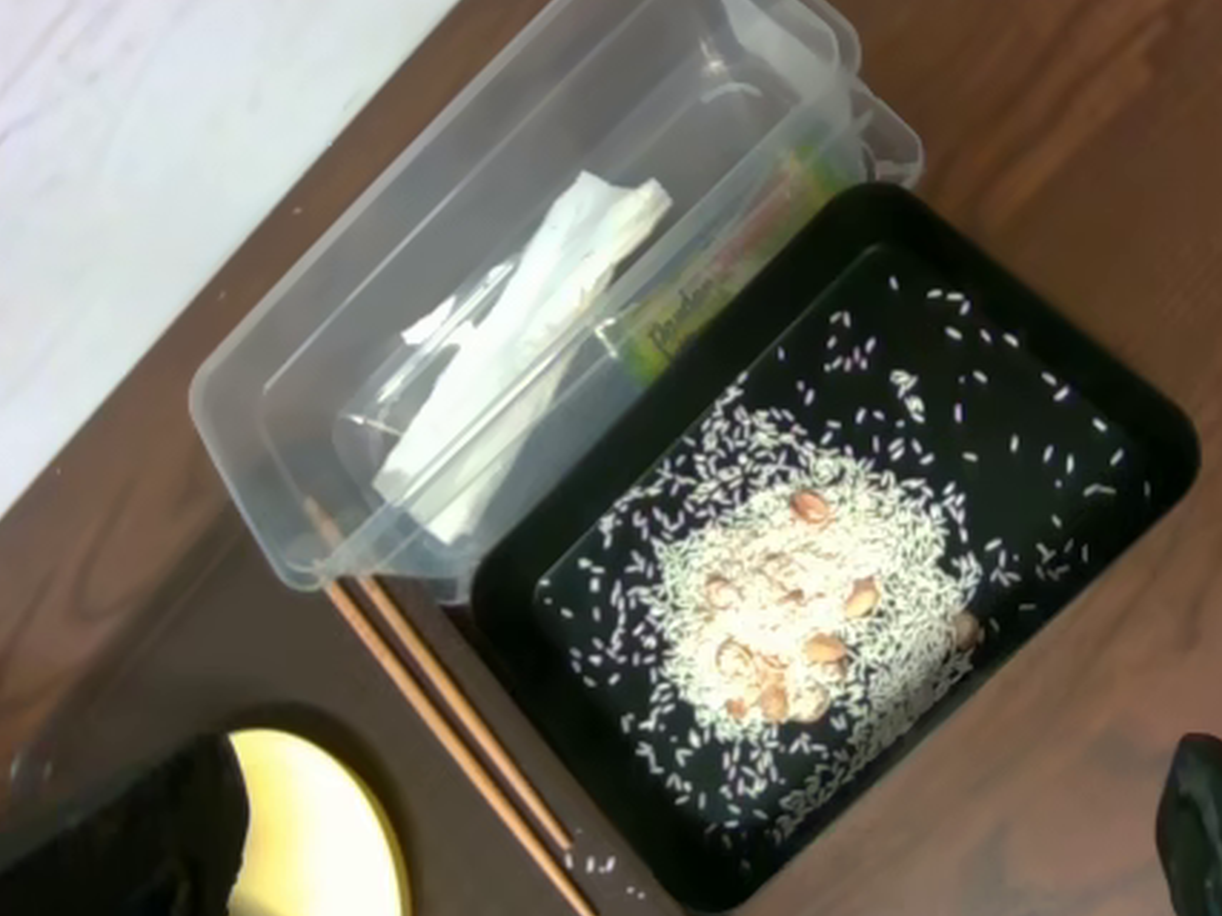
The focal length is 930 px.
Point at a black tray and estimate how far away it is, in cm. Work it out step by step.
Pixel: (1063, 422)
Opposite edges: (579, 775), (1046, 308)
Size in pixels = sqrt((1046 - 579)**2 + (775 - 308)**2) = 660 px
True size ~ 28.7 cm
Depth = focal length * true size / size in pixels = 930 * 28.7 / 660 = 40.4 cm
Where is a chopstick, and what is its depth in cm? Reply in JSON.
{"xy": [370, 636], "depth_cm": 48.3}
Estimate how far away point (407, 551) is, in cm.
44.3
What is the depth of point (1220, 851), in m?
0.084
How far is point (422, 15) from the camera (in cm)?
54.6
